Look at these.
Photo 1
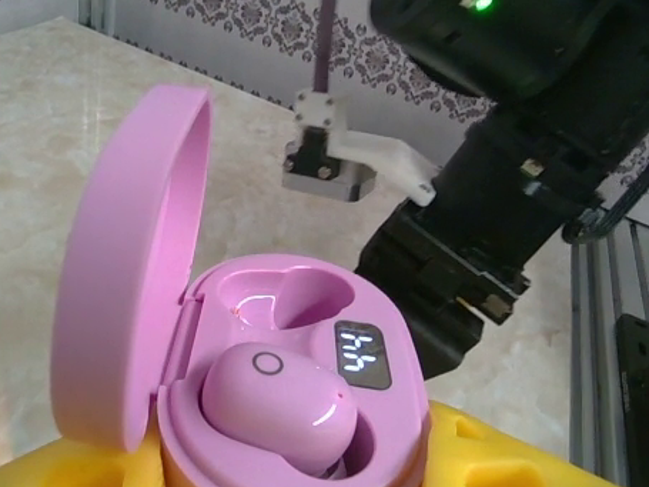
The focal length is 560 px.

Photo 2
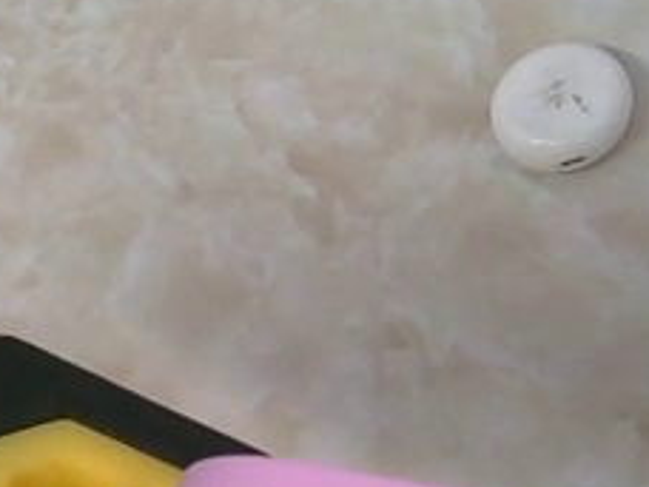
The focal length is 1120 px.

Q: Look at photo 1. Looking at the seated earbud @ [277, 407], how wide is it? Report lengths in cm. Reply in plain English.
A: Best guess: 1.3 cm.
